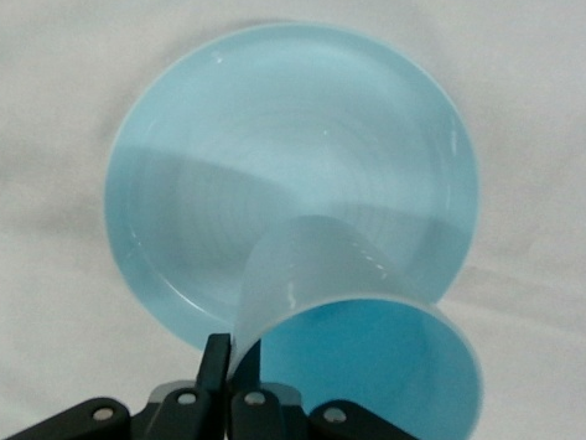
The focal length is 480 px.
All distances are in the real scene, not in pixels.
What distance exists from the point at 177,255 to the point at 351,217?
0.096 meters

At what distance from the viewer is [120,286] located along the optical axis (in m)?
0.271

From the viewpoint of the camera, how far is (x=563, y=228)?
0.278 meters

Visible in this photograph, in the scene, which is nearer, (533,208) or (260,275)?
(260,275)

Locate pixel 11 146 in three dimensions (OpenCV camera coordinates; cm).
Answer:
(-14.4, -3.7, 23.4)

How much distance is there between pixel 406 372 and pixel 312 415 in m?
0.079

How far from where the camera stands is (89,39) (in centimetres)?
21.7

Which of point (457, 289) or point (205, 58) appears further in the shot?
point (457, 289)

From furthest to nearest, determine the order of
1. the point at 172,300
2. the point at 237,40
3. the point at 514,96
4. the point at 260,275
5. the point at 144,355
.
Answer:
the point at 144,355 > the point at 172,300 > the point at 514,96 > the point at 237,40 > the point at 260,275

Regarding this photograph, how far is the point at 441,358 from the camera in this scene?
0.172 m

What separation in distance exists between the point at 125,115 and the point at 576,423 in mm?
348

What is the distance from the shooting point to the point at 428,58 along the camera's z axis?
0.234 metres

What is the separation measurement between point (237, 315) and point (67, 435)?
0.287ft

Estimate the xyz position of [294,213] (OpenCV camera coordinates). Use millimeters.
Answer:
(0, -3, 257)

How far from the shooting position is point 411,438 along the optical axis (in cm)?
10.7

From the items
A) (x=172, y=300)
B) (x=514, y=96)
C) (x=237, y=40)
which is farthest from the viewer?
(x=172, y=300)

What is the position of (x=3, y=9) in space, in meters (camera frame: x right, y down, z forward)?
(-0.134, -0.097, 0.208)

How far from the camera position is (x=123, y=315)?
0.914 feet

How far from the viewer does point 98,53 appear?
22.0 cm

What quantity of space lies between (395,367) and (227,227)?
0.113 meters

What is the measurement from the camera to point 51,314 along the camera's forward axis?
0.900ft

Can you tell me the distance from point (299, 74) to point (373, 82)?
0.037 meters
